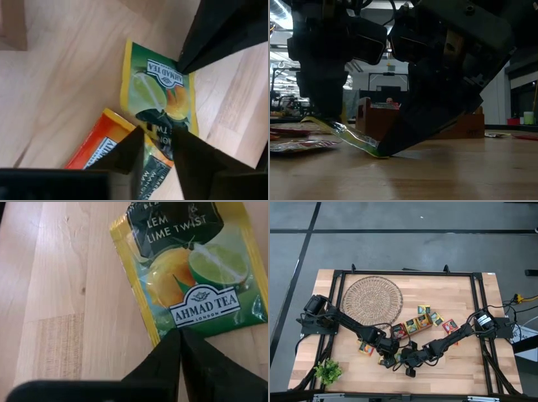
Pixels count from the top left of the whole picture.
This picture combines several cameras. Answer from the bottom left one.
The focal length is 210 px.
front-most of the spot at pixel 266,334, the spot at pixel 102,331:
the spot at pixel 266,334
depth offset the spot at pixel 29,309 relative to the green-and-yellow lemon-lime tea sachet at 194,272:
3.6 cm
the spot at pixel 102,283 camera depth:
12.1 cm
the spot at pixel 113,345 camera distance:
10.5 cm
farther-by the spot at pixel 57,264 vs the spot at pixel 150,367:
7.3 cm
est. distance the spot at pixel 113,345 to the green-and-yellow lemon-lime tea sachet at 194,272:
5.3 cm
